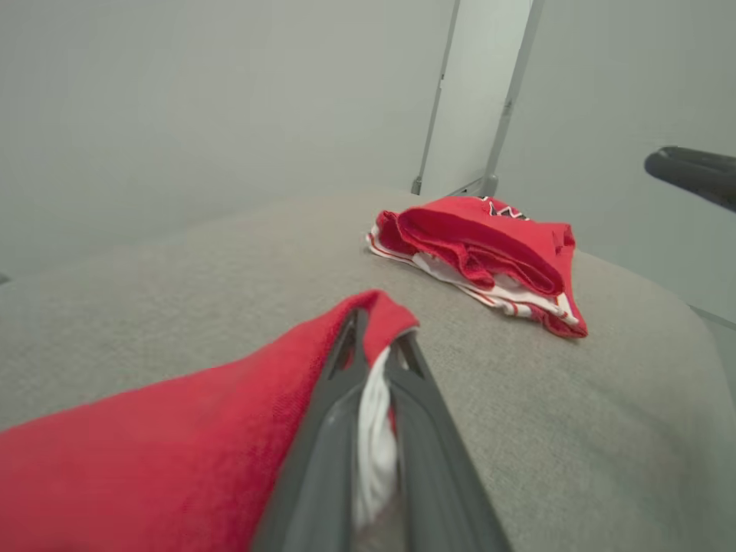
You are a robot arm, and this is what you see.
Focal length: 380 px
z offset the spot at column 554, row 185 from the spot at column 9, row 164 (millimeters): 673
sensor-to-spot at column 37, row 249 distance (millimeters): 527
the spot at column 105, row 151 depth estimate (millimeters): 547
nearer to lens (the spot at column 253, row 326 / the spot at column 456, row 35): spot at column 253, row 326
straight-line distance the spot at column 456, row 35 to the spot at column 253, row 326 (millimeters): 1164
the spot at column 37, row 249 distance from the spot at column 105, row 151 (millimeters): 166
the spot at column 192, row 256 distance from lens (millimeters): 294
